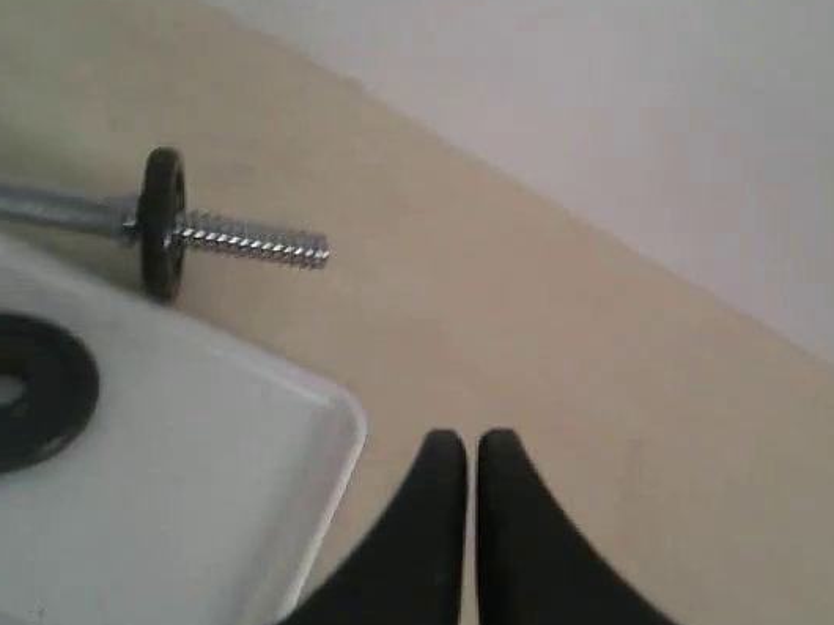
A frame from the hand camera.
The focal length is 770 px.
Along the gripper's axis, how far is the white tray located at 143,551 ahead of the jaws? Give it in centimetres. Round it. 21 cm
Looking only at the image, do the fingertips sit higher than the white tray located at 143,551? Yes
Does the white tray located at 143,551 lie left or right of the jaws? Left
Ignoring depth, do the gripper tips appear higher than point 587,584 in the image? Yes
